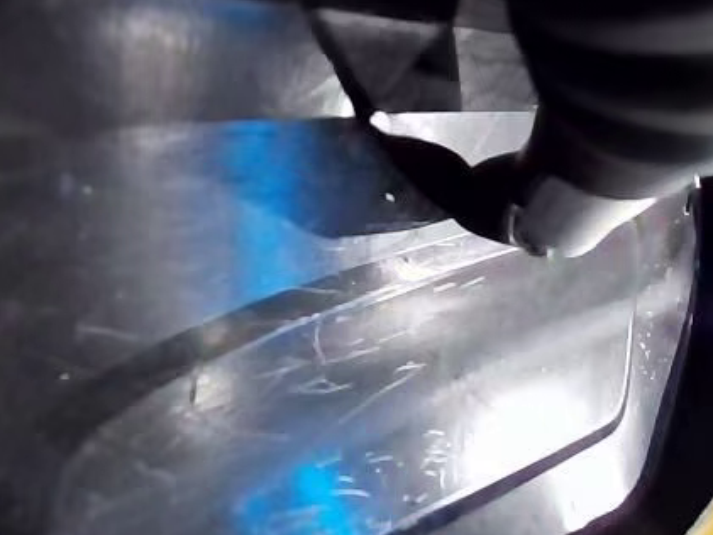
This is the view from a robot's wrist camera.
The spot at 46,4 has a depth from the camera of 3 in.
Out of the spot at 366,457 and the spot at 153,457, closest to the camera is the spot at 153,457.
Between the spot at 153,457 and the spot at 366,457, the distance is 2 in.
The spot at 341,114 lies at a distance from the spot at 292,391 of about 2 in.
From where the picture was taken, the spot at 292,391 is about 4 in away.
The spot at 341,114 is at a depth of 4 in.
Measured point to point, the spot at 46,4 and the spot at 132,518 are 3 in apart.
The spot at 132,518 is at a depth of 4 in.
